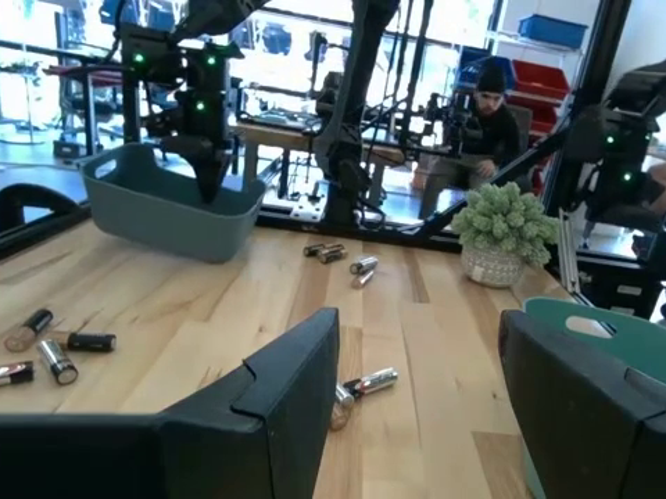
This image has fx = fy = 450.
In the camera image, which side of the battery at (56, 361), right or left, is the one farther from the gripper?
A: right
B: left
B

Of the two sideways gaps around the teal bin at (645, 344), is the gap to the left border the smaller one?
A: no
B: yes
A

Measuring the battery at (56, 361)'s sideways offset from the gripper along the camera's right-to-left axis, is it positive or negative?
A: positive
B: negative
A

